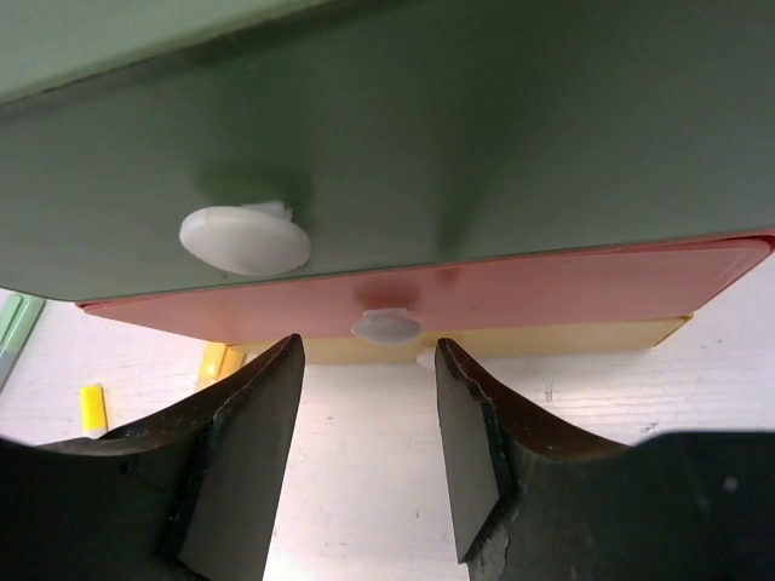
Prompt: Is the orange-red drawer at pixel (633, 283) located at the right of the gripper, in this picture?
Response: yes

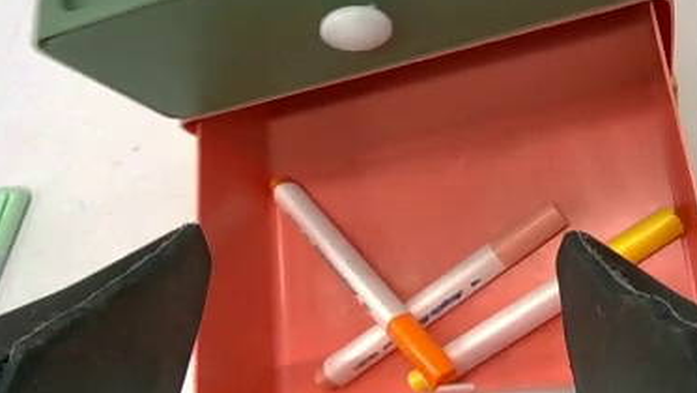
Prompt: Is the orange-red drawer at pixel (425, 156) located at the right of the gripper, in this picture?
Response: yes

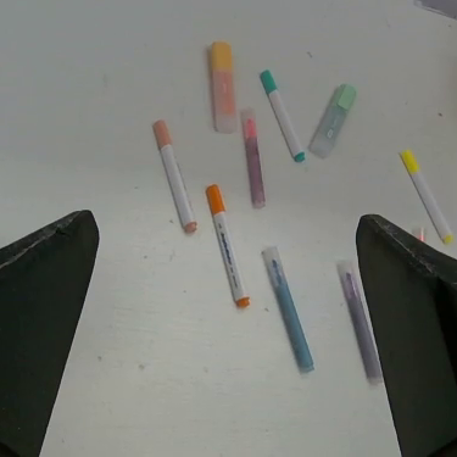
Prompt: Is the teal pen at pixel (271, 256) located at the right of the gripper, in this picture?
Response: yes

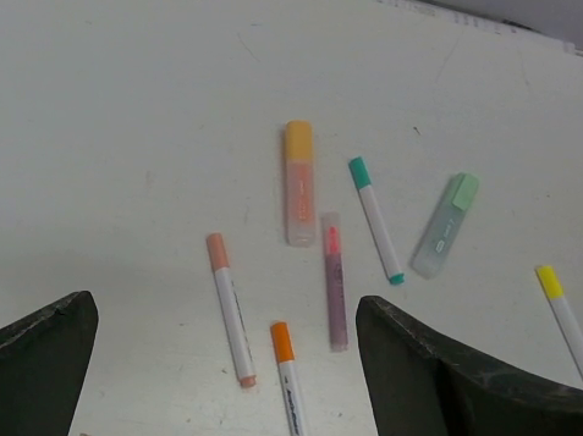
Prompt: Is the green highlighter at pixel (455, 203) located at the right of the gripper, in this picture?
Response: yes

